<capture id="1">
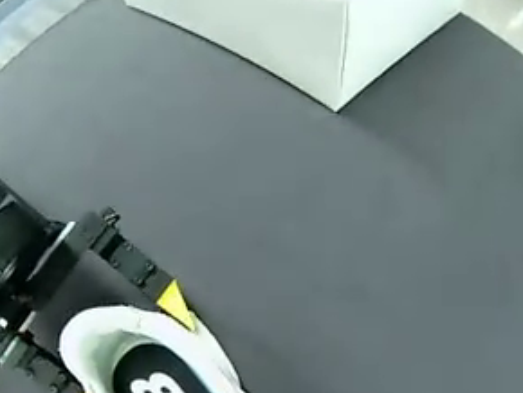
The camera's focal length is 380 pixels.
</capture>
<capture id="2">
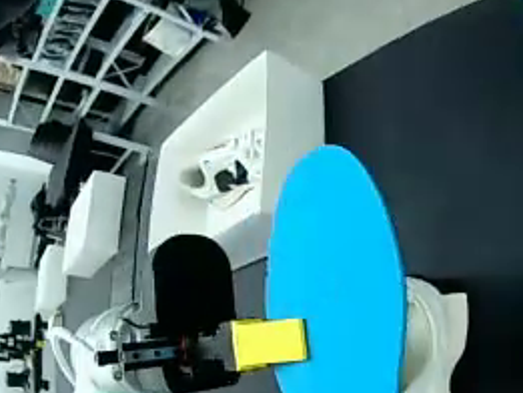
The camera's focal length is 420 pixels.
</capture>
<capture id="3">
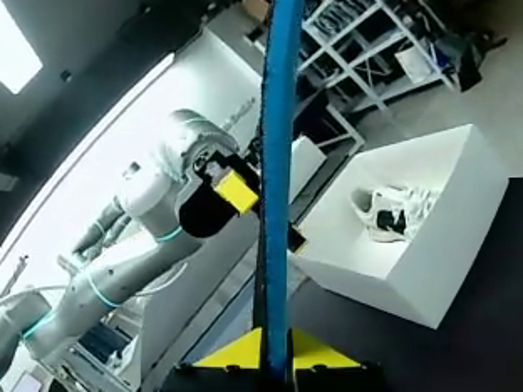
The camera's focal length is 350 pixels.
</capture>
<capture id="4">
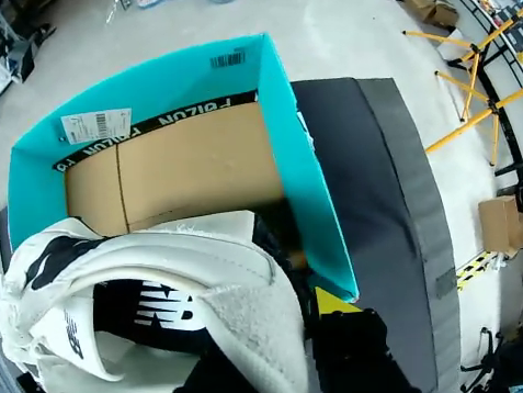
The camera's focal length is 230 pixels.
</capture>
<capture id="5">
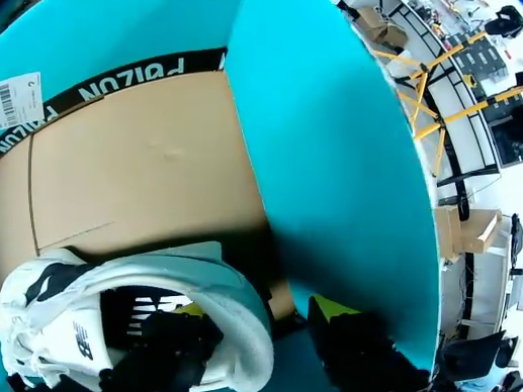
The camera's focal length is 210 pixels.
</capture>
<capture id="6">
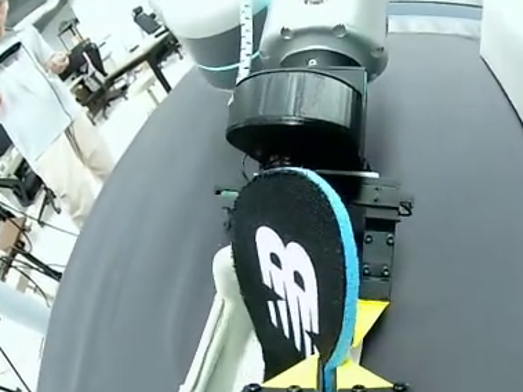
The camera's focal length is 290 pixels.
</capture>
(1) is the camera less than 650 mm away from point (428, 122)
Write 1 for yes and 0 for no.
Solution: 1
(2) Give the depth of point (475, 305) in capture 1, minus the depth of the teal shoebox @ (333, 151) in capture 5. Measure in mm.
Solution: 180 mm
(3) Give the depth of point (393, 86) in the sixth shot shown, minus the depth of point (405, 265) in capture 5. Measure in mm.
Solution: 300 mm
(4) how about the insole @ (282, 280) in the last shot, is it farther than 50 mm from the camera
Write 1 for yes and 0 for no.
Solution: 1
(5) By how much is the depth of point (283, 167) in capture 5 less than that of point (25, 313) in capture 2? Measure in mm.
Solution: 3357 mm
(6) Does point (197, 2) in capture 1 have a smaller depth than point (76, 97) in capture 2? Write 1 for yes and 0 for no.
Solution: 1
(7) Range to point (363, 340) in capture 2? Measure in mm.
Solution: Roughly 178 mm
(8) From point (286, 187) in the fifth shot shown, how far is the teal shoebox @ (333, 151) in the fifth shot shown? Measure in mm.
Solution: Roughly 57 mm
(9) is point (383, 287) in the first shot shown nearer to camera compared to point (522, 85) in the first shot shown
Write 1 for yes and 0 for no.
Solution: 1
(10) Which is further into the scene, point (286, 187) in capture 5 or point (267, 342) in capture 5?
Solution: Point (286, 187) in capture 5
